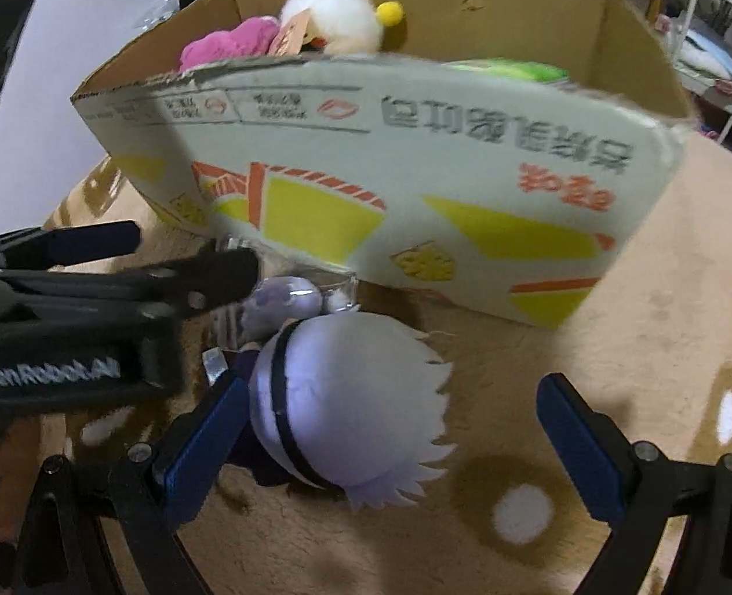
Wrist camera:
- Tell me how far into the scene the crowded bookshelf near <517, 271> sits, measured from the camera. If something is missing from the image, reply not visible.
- not visible
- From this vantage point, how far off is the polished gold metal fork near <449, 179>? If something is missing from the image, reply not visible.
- not visible
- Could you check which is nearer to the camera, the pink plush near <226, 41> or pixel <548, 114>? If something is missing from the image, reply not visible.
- pixel <548, 114>
